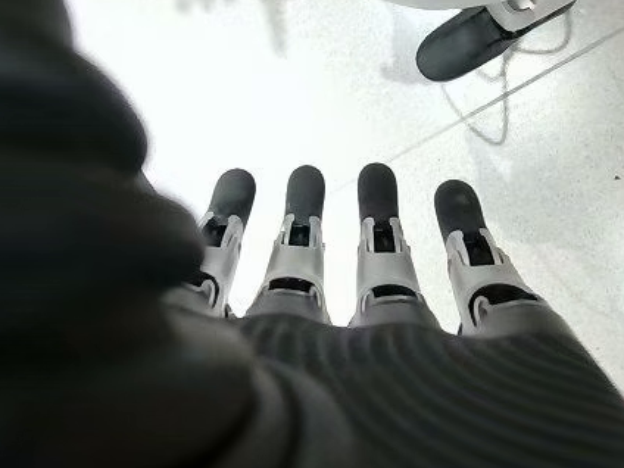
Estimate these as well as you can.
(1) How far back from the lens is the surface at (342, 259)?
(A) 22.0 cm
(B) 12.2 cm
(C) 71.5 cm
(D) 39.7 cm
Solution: C
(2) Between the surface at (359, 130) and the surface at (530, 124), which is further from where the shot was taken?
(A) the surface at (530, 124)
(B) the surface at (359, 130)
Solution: B
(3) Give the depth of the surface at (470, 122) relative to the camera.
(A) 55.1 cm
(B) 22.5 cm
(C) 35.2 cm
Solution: A
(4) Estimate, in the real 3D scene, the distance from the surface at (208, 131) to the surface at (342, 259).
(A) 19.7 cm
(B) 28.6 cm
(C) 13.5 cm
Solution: B
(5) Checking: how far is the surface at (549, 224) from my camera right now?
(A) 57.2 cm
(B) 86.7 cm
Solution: A
